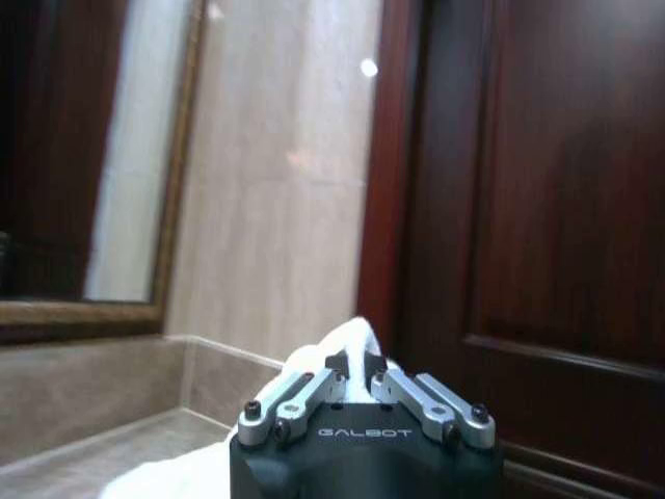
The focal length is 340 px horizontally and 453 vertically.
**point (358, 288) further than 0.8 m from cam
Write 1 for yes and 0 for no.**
0

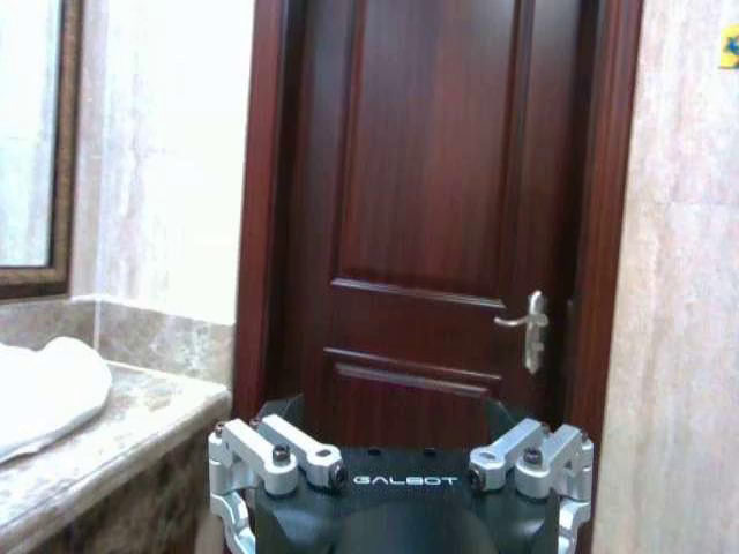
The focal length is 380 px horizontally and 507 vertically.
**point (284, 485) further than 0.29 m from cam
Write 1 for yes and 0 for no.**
0

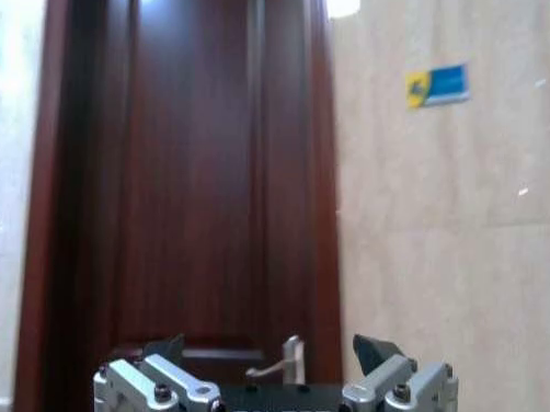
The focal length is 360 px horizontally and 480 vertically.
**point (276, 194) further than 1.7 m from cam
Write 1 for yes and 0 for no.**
0

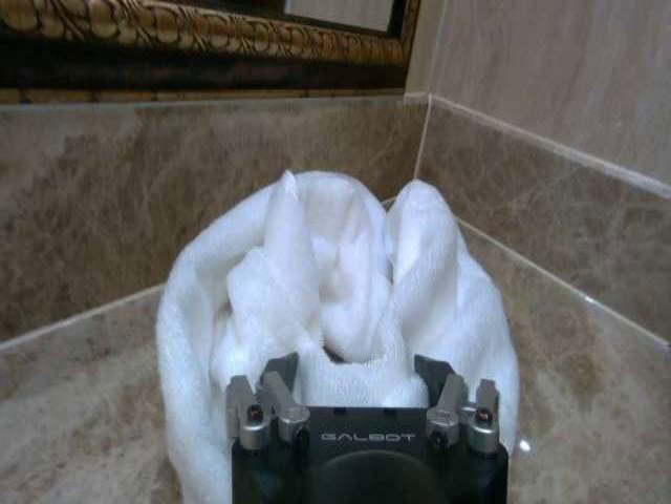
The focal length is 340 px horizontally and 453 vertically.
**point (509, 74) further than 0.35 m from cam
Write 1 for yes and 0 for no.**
1

